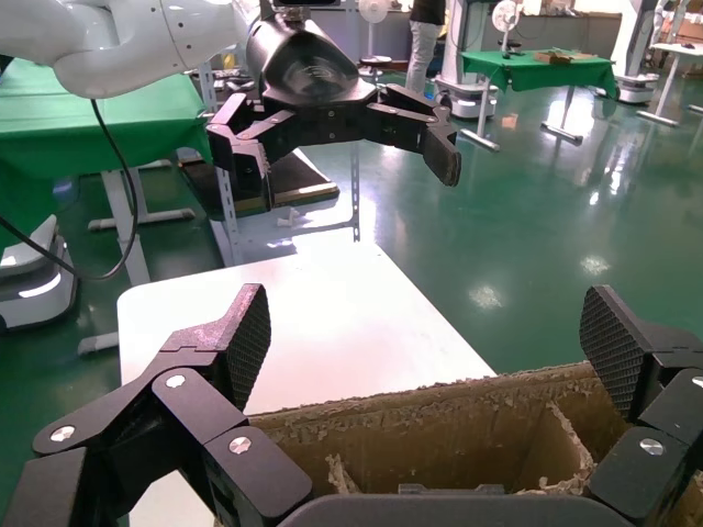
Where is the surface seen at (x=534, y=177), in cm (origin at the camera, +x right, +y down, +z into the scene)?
(136.2, -64.1, 345.4)

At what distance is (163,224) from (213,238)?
1.137ft

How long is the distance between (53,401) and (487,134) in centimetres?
380.8

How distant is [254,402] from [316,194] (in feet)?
4.31

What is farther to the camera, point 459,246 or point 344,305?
point 459,246

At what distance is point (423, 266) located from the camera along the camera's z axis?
2420 millimetres

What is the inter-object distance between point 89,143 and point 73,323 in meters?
0.89

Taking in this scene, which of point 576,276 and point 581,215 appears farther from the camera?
point 581,215

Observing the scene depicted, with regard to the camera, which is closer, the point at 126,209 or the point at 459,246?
the point at 126,209

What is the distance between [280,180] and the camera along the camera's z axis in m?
2.08

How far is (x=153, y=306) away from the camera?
3.234 ft

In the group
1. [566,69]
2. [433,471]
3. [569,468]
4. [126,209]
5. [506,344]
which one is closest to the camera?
[569,468]

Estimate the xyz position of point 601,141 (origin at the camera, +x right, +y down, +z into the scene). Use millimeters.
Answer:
(2296, -1127, 4204)

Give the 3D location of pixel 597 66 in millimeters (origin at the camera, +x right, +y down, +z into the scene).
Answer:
(1994, -1603, 3719)

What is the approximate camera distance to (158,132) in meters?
1.38

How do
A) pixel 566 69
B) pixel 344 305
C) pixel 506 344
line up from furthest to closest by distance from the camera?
pixel 566 69 > pixel 506 344 > pixel 344 305

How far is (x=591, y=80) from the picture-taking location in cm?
377.2

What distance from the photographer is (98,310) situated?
6.560 feet

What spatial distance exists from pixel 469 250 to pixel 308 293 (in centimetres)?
168.5

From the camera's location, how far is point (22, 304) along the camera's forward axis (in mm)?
1794

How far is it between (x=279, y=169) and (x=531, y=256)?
4.515 feet

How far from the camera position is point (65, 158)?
135.4 cm

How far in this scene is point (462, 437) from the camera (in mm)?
459
